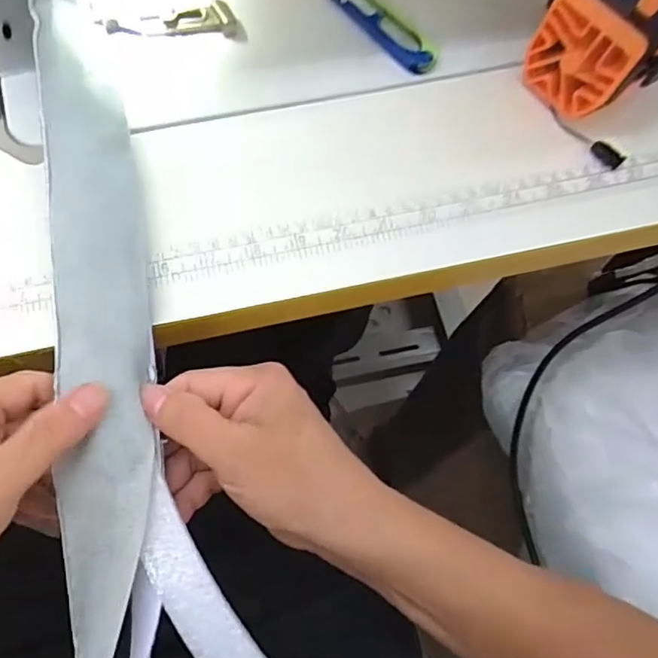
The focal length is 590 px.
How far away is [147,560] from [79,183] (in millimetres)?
193

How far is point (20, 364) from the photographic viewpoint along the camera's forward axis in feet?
0.951

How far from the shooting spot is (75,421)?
241mm

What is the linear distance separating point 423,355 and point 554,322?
0.478m

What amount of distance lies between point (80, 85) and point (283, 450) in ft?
0.760

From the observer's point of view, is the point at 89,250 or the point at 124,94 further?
the point at 124,94

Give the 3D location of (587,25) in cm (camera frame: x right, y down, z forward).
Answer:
(13.1, -15.6, 33.7)

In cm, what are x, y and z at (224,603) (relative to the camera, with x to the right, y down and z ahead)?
(-4.2, 11.0, 22.9)

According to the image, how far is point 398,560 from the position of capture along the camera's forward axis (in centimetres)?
27.0

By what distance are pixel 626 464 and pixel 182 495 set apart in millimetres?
307

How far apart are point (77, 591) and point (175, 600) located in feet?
0.162

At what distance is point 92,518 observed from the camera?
24.2 centimetres

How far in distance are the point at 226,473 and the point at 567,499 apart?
1.031ft

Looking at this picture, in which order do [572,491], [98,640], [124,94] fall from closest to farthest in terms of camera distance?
[98,640] < [124,94] < [572,491]

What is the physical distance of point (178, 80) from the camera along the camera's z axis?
35.7cm

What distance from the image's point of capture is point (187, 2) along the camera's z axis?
1.210 feet

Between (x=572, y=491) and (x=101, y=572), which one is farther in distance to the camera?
(x=572, y=491)

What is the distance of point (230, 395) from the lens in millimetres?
268

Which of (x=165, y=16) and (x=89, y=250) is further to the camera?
(x=165, y=16)

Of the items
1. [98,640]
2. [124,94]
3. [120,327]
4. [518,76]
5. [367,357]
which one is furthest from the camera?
[367,357]

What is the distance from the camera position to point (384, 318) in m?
1.135

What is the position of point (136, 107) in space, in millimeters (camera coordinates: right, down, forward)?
(-115, -131, 344)

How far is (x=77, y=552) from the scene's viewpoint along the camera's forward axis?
243 millimetres
